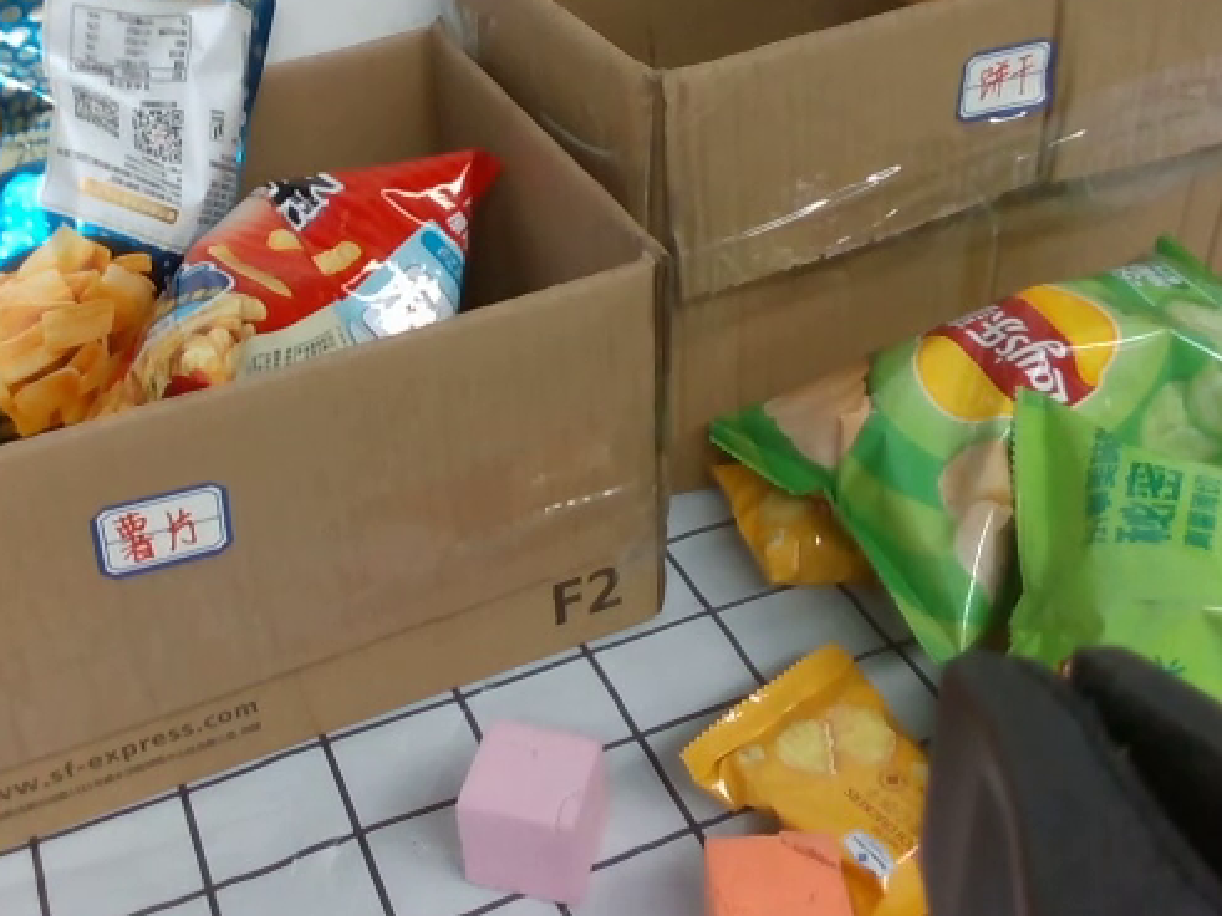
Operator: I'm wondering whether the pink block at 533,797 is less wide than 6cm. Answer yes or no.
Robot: Yes
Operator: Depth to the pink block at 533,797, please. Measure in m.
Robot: 0.443
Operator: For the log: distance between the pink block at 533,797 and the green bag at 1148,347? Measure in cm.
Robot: 24.2
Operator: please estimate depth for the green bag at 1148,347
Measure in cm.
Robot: 48.4
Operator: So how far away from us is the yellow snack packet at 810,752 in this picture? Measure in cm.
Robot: 45.2
